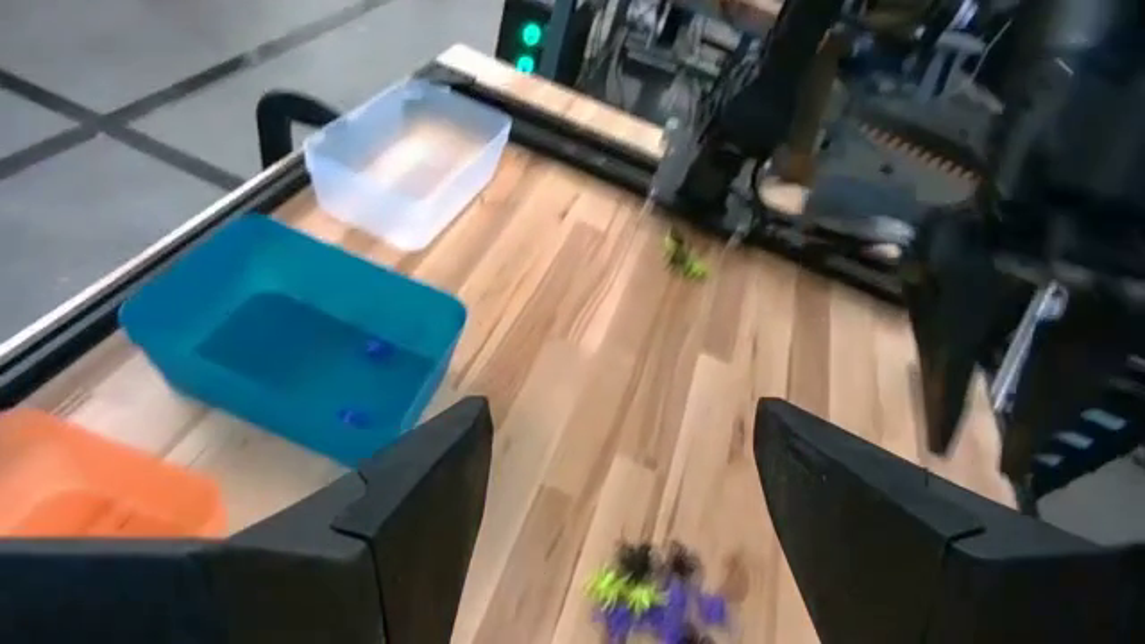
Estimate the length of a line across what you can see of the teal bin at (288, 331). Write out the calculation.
Real size: about 13.4 cm
Edges: (248, 420), (325, 244)
Size in the image = sqrt((325 - 248)^2 + (420 - 244)^2) = 192 px
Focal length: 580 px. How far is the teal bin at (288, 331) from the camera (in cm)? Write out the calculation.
Distance = focal length * real size / size in the image = 580 * 13.4 / 192 = 40.5 cm
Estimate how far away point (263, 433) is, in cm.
38.0
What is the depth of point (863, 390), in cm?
56.7
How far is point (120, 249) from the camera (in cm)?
150.5
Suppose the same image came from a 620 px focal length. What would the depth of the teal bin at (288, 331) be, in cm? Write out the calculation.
Distance = focal length * real size / size in the image = 620 * 13.4 / 192 = 43.3 cm
